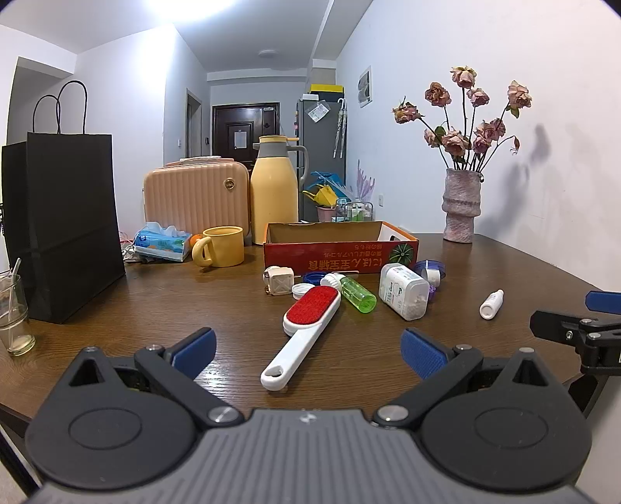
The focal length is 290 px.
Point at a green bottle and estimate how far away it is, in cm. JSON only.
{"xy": [354, 293], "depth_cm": 45.6}
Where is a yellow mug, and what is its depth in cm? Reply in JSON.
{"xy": [221, 249], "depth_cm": 63.1}
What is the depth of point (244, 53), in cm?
336.3
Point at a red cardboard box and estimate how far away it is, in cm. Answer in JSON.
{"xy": [363, 247], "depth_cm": 58.3}
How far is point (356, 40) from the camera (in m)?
2.388
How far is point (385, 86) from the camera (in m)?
1.880
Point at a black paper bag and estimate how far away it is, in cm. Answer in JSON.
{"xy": [82, 251], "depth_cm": 43.2}
